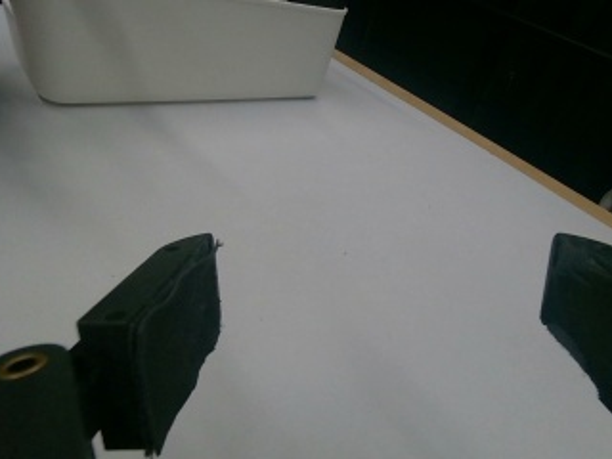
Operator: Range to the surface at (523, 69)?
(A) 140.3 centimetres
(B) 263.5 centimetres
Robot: (A)
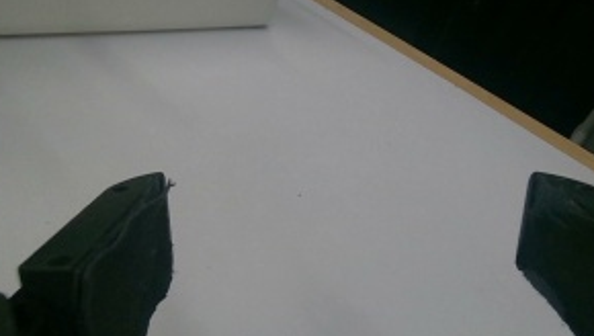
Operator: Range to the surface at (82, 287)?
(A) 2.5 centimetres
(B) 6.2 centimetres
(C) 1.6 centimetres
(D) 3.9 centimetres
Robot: (B)
